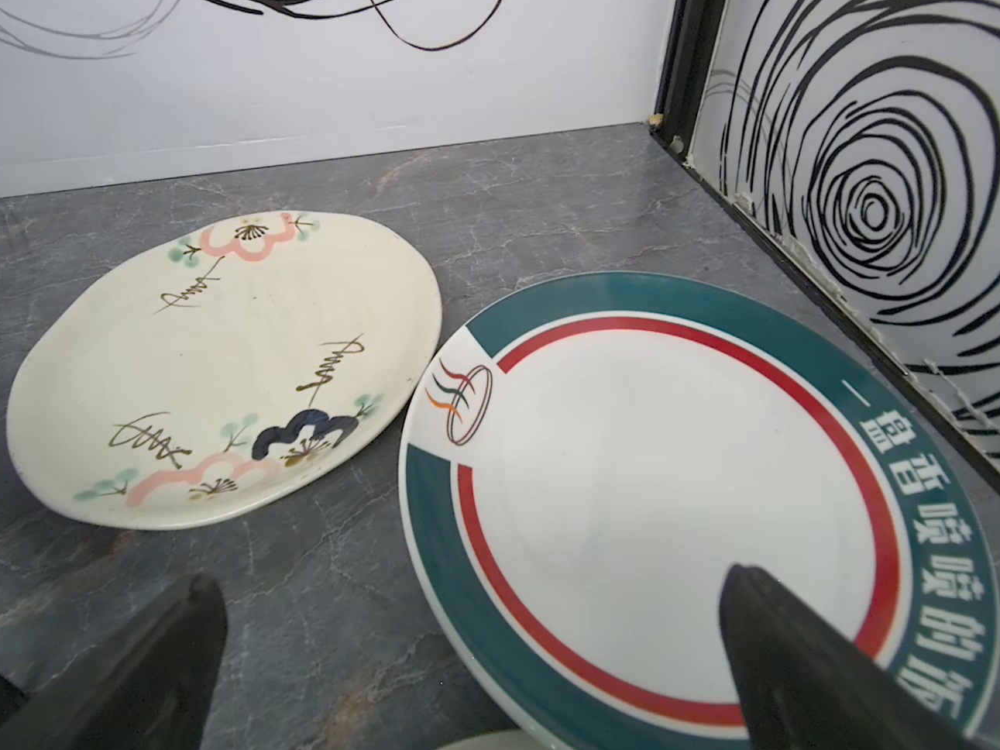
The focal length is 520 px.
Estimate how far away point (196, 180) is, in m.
0.42
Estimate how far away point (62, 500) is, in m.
0.19
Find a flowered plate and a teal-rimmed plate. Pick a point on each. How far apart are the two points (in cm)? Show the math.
Flowered plate: at (225, 383), depth ≈ 24.9 cm
Teal-rimmed plate: at (627, 480), depth ≈ 20.3 cm
Offset across the image ≈ 18.1 cm
Depth offset = 24.9 - 20.3 = 4.6 cm
Distance = √(offset across the image² + depth offset²) = √(18.1² + 4.6²) = 18.7 cm
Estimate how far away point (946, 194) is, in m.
0.27
